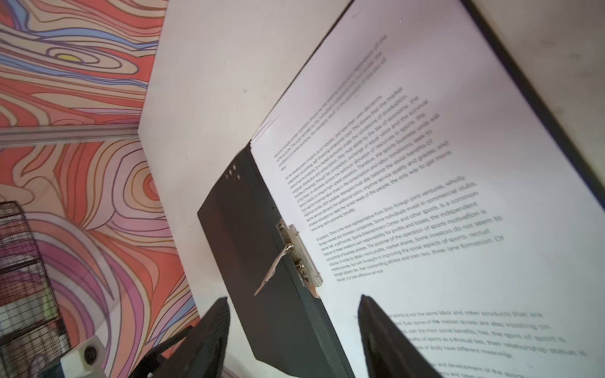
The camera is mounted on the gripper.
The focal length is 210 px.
The distance from the camera to the spot at column 466, row 128 is 130 mm.
The spot at column 219, row 100 sits 315 mm from the camera.
Depth comparison of the spot at column 147, row 15 and the spot at column 230, row 121: the farther is the spot at column 147, row 15.
The image puts the spot at column 465, row 85 at a depth of 126 mm.
Looking at the spot at column 235, row 163 and the spot at column 360, row 196, what sits nearer the lens is the spot at column 360, row 196.
